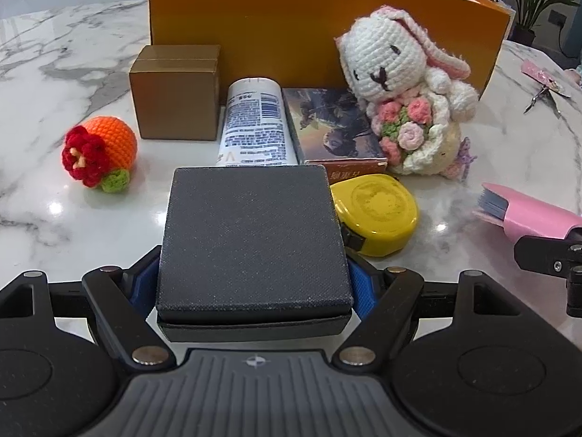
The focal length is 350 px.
<question>Should the operator aim the camera further right or left to push the brown carton located at (176, 99) out of the frame sooner?</question>
<answer>right</answer>
<question>If this photo were rotated 90 degrees counterclockwise, would the crochet orange located at (102, 151) be below or above the book?</question>
<answer>below</answer>
<question>To make the white tube's bounding box enclose the crochet orange located at (102, 151) as well, do you extend it on the right or left side?</question>
<answer>left</answer>
